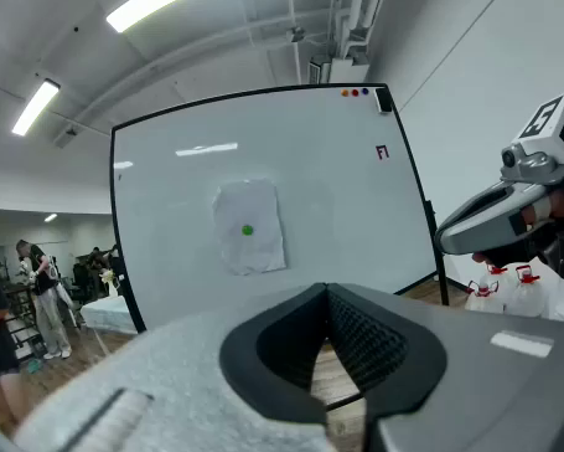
What's the z-distance of the paper at pixel column 249, row 230 from the camera?
(A) 135.6cm
(B) 63.4cm

B

how far the paper at pixel column 249, row 230 from point column 191, row 133
(A) 93.6cm
(B) 41.3cm
(C) 62.2cm

B

Is point column 195, row 283 or is point column 348, row 34 the farther one from the camera?
(A) point column 195, row 283
(B) point column 348, row 34

B

I need to know: is point column 228, row 34 over 70cm from the camera?
(A) No
(B) Yes

B

